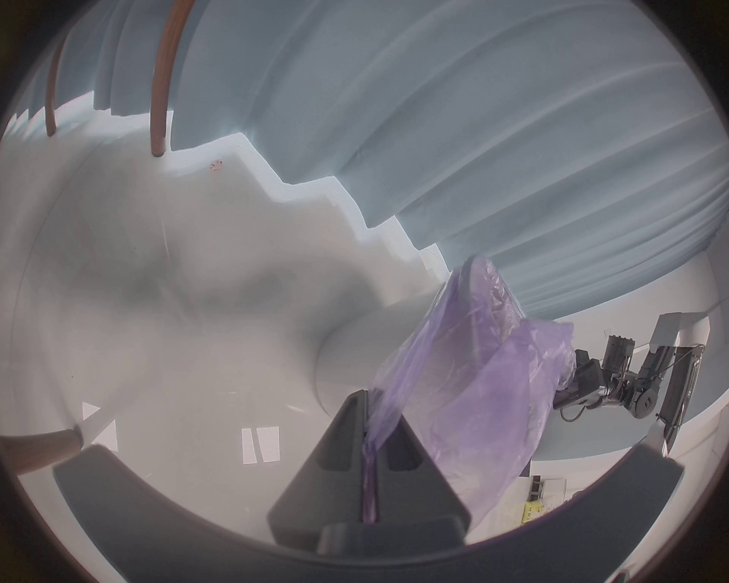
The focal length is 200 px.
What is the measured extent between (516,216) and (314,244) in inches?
21.85

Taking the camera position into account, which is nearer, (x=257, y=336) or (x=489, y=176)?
(x=257, y=336)

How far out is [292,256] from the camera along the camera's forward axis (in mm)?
317

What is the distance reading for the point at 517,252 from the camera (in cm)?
61.3

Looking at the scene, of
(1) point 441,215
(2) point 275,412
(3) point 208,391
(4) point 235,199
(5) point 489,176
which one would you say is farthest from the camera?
(1) point 441,215

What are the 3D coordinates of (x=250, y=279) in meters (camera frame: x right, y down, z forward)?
(-0.167, -0.017, 0.259)

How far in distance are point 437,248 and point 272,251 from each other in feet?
1.783

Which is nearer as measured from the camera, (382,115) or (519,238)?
(382,115)

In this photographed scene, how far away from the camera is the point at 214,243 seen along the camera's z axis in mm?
235

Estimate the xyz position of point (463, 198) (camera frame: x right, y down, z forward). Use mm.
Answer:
(229, -218, 403)

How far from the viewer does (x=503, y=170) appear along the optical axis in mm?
325

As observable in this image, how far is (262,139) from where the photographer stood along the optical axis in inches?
10.66

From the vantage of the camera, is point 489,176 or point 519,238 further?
point 519,238

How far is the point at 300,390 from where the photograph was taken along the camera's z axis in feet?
0.854

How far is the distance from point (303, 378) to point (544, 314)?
6.455 feet

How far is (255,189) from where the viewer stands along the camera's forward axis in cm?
29.9

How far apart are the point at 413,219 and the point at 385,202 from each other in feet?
0.459

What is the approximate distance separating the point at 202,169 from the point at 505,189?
1.938ft

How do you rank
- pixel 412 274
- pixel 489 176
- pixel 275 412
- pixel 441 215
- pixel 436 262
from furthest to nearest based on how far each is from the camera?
pixel 436 262 → pixel 412 274 → pixel 441 215 → pixel 489 176 → pixel 275 412

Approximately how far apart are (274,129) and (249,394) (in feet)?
1.335

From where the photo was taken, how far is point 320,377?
27.2cm

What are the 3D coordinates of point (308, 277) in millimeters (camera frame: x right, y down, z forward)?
(-97, -24, 327)

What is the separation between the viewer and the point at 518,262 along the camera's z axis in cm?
63.3
